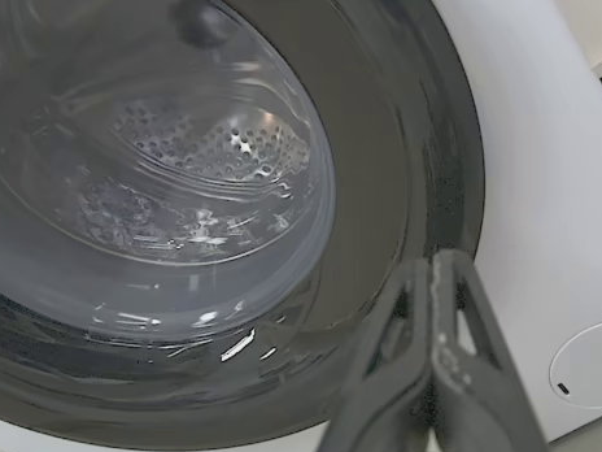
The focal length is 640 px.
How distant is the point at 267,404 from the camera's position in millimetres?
529

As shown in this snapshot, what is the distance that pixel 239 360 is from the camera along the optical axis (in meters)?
0.522

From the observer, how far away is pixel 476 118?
0.371 m

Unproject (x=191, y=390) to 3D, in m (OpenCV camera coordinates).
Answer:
(-0.082, 0.129, 0.542)

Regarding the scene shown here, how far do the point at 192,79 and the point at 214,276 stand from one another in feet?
0.512

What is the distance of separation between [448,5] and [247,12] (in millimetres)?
110

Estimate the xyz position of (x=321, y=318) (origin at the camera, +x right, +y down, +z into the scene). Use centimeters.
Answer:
(1.7, 6.8, 47.9)

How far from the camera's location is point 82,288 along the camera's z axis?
0.543 meters

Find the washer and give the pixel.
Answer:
(86, 87)

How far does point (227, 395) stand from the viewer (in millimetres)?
535

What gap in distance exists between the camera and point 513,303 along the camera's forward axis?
0.490m

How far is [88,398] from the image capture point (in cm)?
56.0

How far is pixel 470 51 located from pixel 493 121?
0.057 meters

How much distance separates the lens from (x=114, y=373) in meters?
0.552
